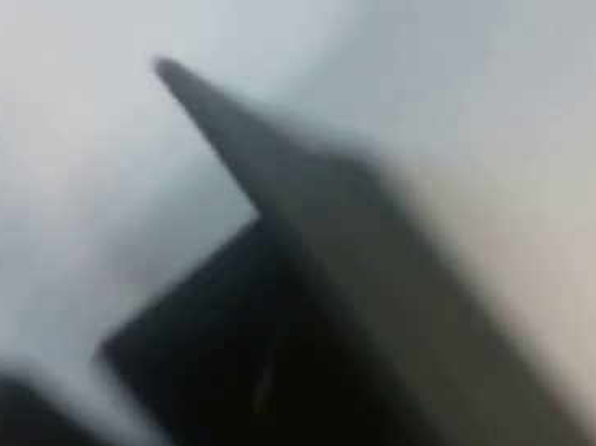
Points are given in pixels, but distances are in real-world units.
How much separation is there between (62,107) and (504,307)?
128 millimetres

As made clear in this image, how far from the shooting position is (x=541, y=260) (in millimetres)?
221

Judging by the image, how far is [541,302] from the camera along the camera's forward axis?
0.22 meters

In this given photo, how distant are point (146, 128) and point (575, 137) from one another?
0.11m

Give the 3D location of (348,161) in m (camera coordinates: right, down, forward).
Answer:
(0.012, -0.015, 0.235)

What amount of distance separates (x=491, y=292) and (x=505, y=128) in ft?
0.12

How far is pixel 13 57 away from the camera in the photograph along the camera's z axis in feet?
0.91

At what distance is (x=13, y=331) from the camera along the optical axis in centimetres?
27.8

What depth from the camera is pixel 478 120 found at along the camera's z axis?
22.2 centimetres

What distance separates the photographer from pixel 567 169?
0.712ft

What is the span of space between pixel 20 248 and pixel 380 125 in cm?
11.0

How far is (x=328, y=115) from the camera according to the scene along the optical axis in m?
0.24

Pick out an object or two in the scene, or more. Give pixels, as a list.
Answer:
- lid (371, 315)

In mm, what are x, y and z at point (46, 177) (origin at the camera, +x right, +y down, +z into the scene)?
(-67, -12, 272)

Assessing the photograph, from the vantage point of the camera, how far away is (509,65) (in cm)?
21.9
